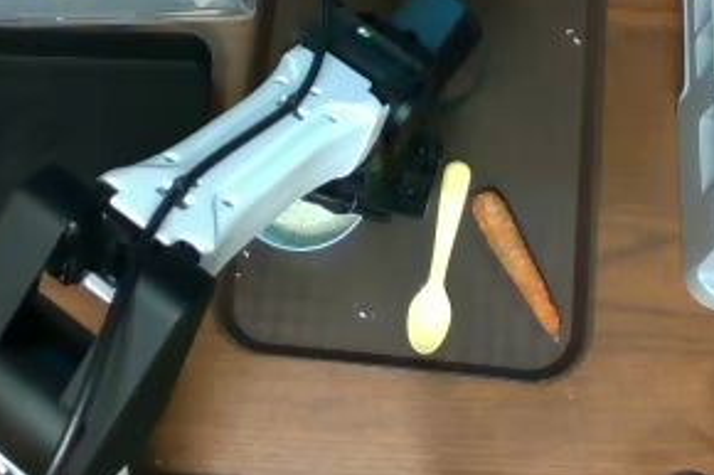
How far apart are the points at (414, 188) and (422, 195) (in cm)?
0.7
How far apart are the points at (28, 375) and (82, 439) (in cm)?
3.7
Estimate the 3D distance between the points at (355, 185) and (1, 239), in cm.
32.5
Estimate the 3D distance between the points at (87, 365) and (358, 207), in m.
0.36
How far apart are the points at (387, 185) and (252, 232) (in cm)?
23.5
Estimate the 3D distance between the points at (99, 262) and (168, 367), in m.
0.06
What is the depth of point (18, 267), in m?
0.46
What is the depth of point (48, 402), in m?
0.46
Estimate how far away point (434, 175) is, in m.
0.79
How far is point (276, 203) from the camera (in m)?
0.55
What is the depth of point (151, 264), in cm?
45.3
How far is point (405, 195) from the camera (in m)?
0.79
